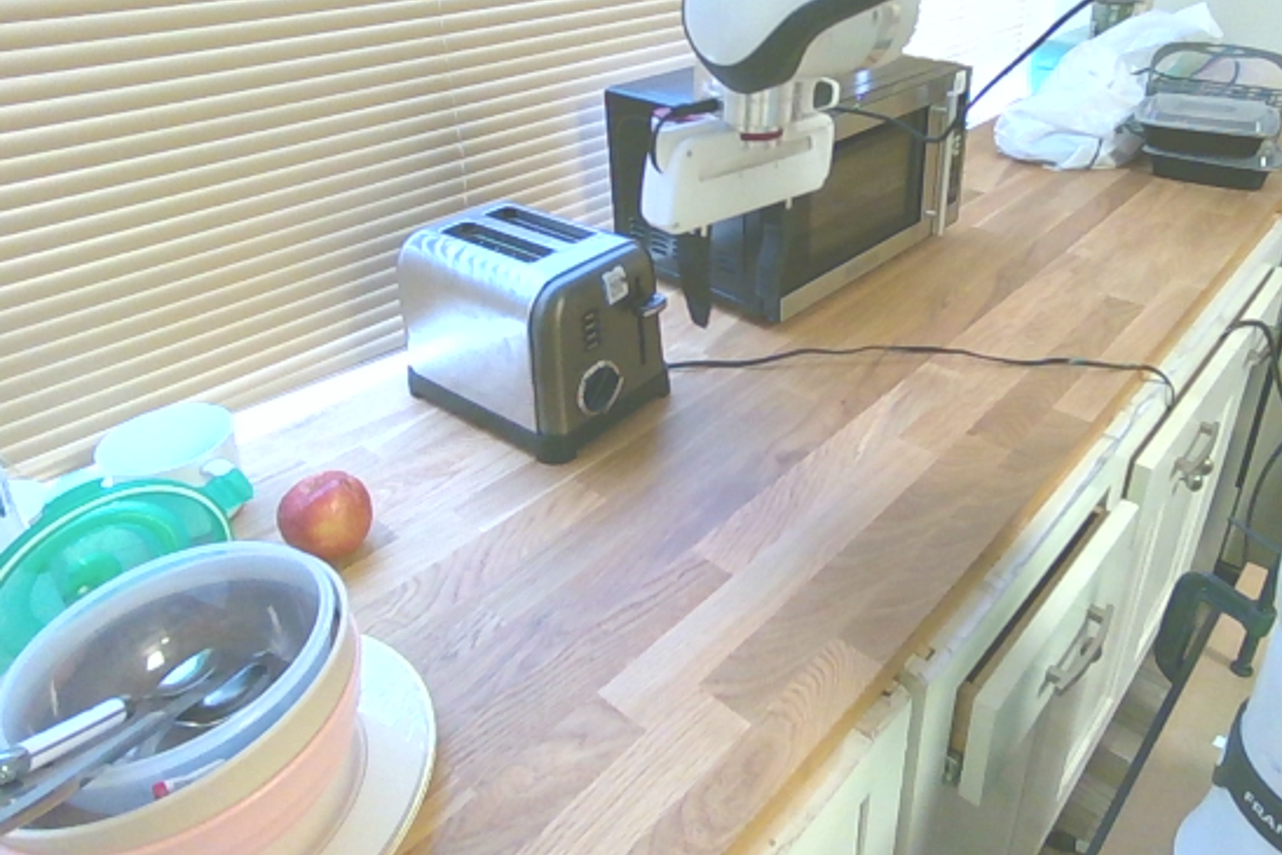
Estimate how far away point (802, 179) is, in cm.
83.0
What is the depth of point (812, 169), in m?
0.835
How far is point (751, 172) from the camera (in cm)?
77.5
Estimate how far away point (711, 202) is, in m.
0.752
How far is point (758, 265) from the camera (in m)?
0.869
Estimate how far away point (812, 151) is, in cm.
82.7
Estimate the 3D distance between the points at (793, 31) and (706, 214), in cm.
21.4
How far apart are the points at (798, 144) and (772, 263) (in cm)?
11.1
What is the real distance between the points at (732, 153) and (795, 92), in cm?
6.9
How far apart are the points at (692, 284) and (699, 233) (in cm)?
5.2
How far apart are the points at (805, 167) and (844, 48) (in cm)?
20.6
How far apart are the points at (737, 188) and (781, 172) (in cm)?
5.5
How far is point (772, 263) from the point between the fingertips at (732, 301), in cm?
5.0
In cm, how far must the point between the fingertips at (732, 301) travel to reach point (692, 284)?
6.1
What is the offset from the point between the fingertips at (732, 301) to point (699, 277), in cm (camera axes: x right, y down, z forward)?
-2.6, -1.9, -6.2
